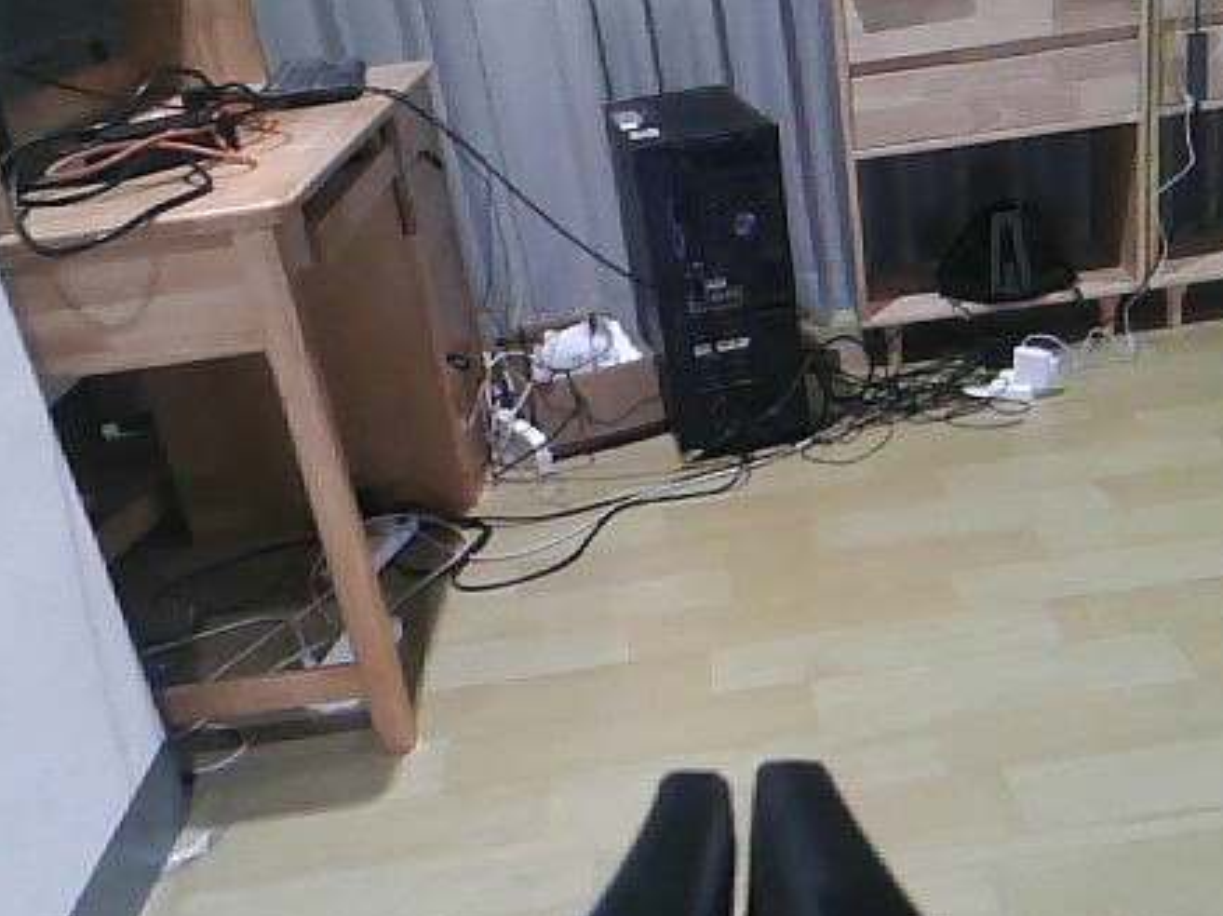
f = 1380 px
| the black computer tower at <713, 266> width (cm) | 26.7 |
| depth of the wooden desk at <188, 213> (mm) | 1543 |
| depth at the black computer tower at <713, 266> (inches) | 95.7 |
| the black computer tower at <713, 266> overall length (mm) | 699 |
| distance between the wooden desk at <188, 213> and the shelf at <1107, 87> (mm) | 1774 |
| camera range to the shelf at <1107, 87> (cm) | 263.9 |
